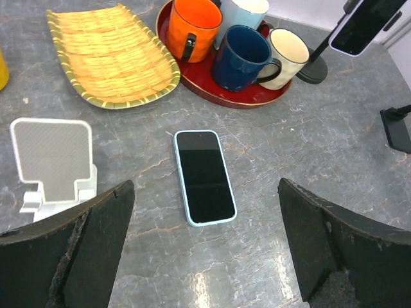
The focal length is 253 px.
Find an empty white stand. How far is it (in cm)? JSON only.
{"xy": [51, 160], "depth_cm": 24.2}
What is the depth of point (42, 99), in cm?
36.0
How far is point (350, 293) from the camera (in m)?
0.074
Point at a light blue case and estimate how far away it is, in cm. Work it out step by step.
Location: (204, 176)
Edge pixels: (196, 130), (212, 224)
Apparent size = √((212 - 196)² + (224 - 130)²) = 95 px
Actual size ≈ 14.9 cm
Distance from the camera = focal length × actual size / apparent size = 253 × 14.9 / 95 = 39.7 cm
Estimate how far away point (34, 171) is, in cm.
24.2
